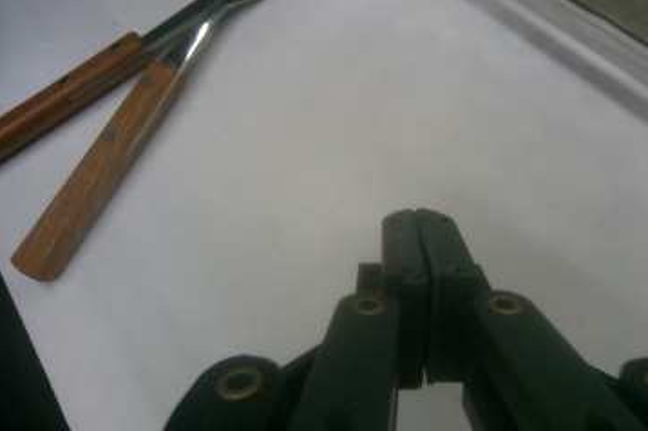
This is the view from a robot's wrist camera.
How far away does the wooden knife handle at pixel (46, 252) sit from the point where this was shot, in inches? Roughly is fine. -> 6
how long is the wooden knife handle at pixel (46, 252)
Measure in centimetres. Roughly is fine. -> 10
